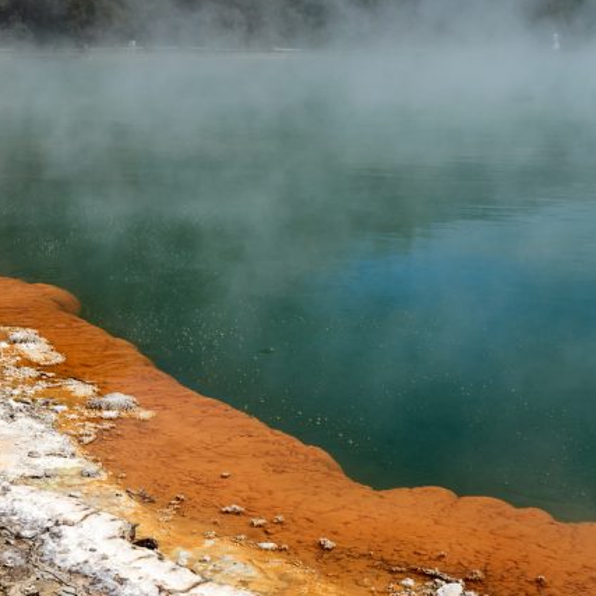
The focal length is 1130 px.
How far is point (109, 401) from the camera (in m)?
5.631
